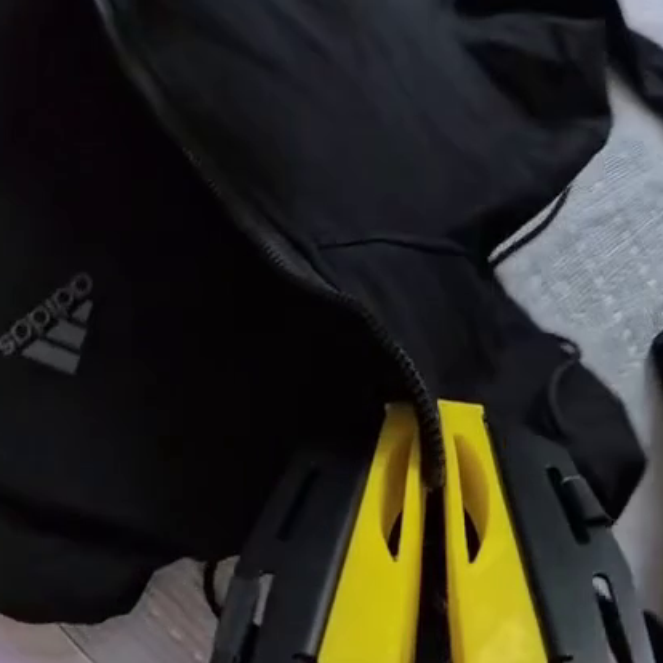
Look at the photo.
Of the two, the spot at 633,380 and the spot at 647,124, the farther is the spot at 647,124.
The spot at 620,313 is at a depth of 37 centimeters.
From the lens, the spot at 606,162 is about 40 centimeters away.
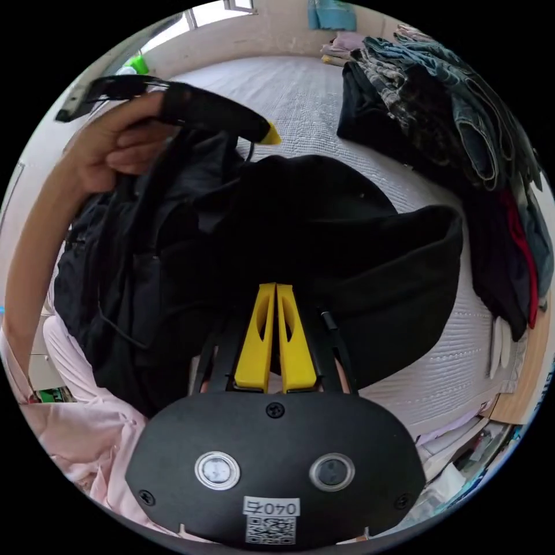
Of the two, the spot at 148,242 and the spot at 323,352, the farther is the spot at 148,242.
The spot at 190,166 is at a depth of 20 centimeters.
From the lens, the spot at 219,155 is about 18 centimeters away.
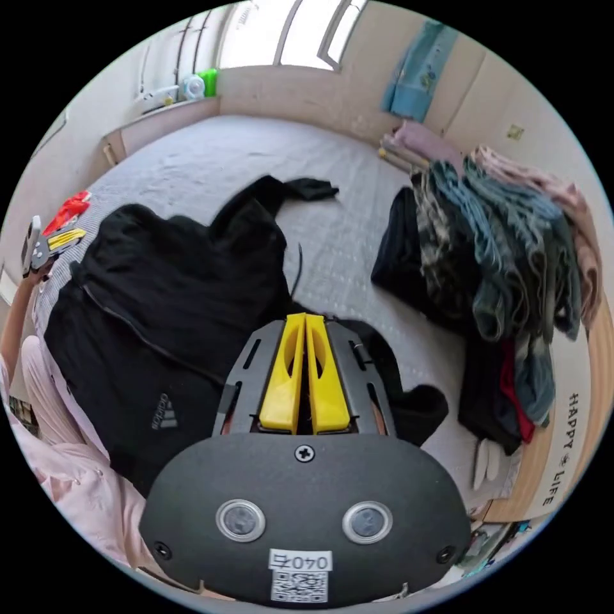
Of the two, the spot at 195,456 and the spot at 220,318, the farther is the spot at 220,318.
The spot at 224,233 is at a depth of 33 centimeters.
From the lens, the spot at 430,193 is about 34 centimeters away.
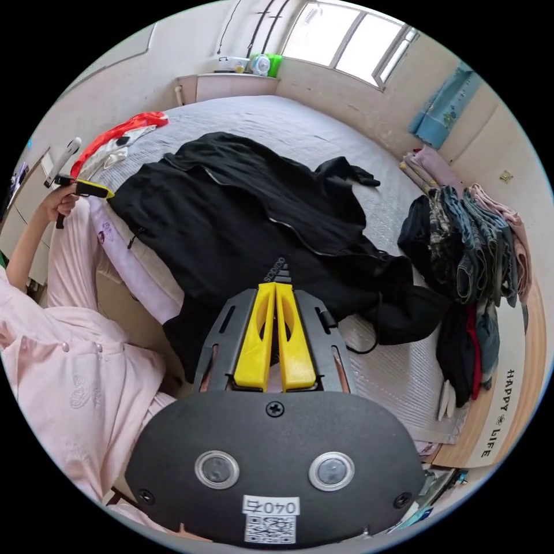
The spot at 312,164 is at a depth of 55 centimeters.
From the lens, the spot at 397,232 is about 52 centimeters away.
